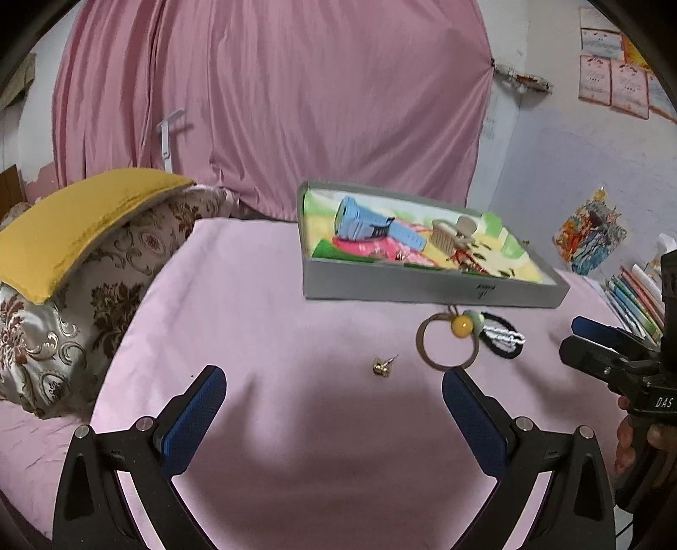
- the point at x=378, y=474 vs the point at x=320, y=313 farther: the point at x=320, y=313
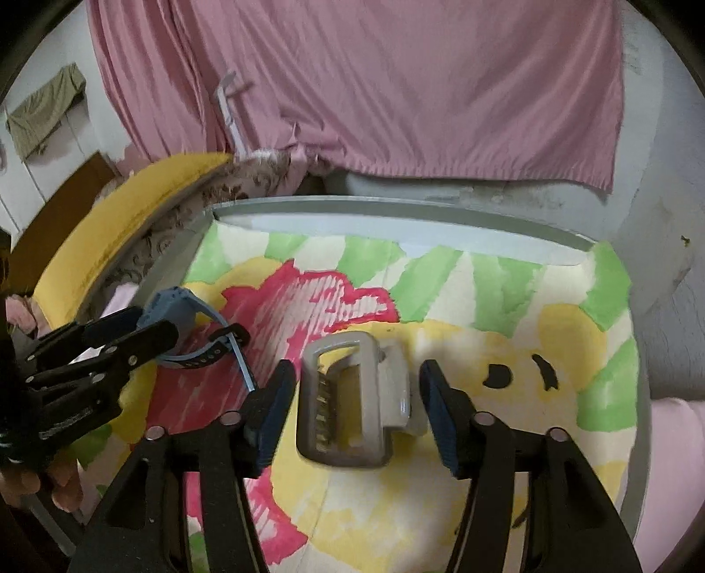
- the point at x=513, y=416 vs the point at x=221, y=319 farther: the point at x=221, y=319
